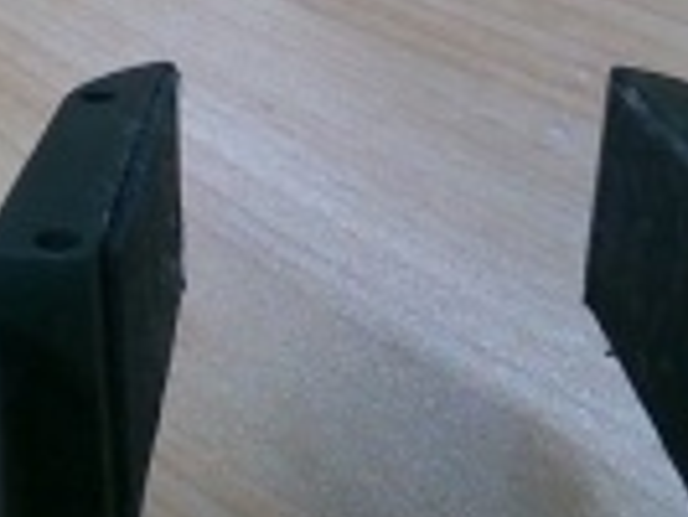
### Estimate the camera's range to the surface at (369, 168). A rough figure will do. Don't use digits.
fourteen centimetres

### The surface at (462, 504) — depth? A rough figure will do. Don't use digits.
twelve centimetres

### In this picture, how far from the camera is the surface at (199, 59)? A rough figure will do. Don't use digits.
fifteen centimetres

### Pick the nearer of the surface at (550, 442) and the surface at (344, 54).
the surface at (550, 442)

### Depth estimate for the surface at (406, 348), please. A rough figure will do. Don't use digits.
thirteen centimetres

